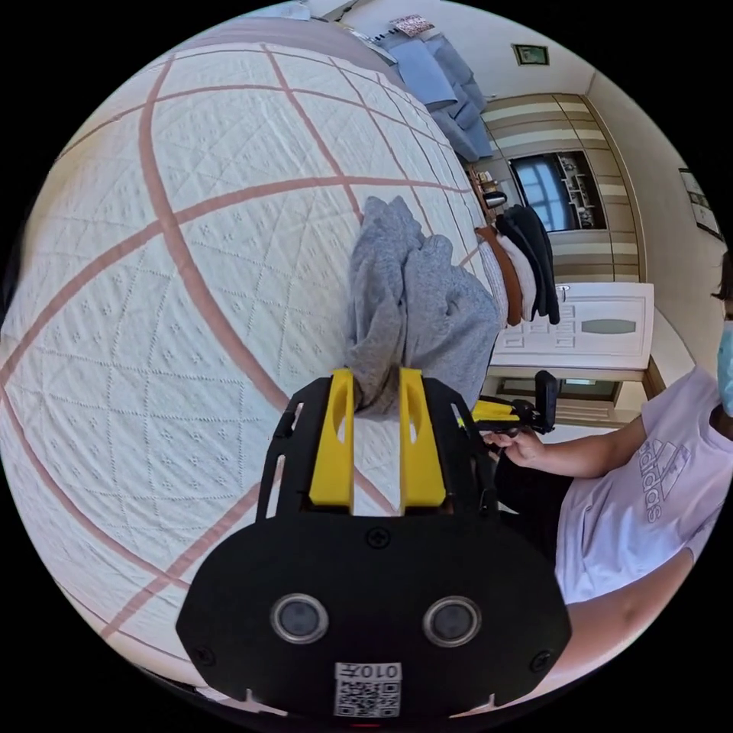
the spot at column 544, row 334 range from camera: 166 cm
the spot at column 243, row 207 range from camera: 11 cm
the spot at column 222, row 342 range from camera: 11 cm
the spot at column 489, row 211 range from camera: 145 cm
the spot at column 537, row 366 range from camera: 184 cm
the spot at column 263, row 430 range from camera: 13 cm
